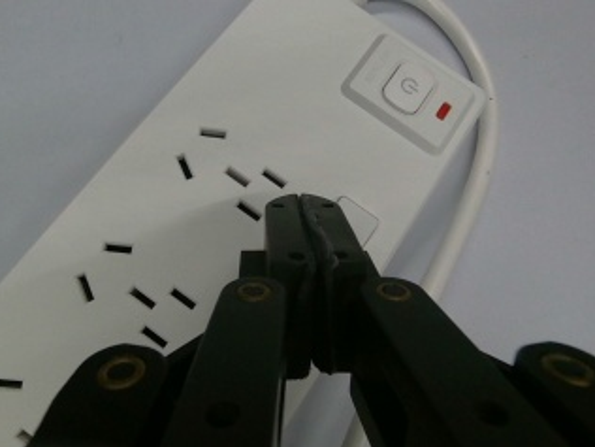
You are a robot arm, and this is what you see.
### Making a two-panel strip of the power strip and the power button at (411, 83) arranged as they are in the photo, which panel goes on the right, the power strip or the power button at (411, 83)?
The power button

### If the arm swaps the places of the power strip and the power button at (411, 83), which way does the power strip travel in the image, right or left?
Right

